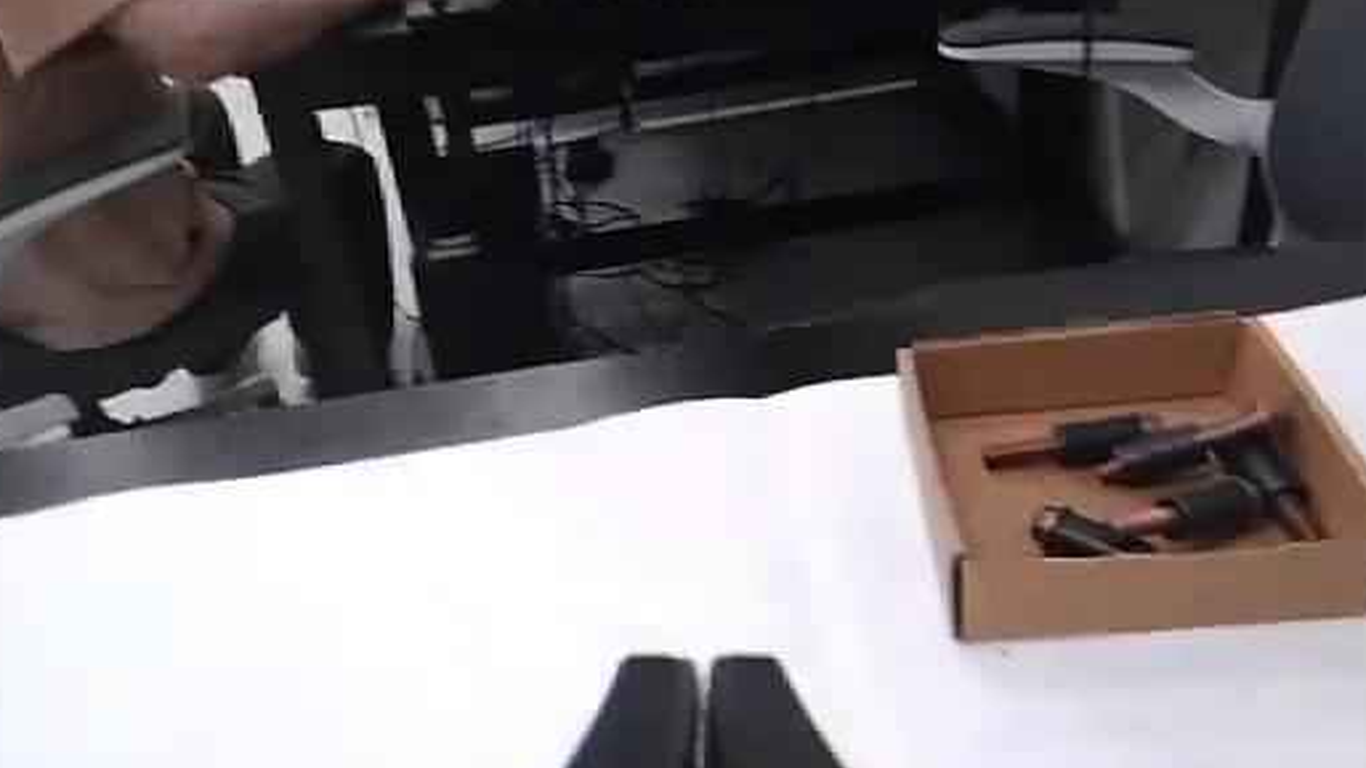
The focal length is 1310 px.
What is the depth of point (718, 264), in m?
2.263
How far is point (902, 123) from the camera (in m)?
2.565
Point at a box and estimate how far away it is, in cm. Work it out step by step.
Position in the image: (1162, 588)
Edge pixels: (923, 496), (1363, 458)
Span in pixels = sqrt((1363 - 923)^2 + (496 - 458)^2) = 442 px
Physical span ≈ 15.6 cm
Distance = focal length * physical span / span in pixels = 1310 * 15.6 / 442 = 46.2 cm
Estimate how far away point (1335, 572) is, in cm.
45.3
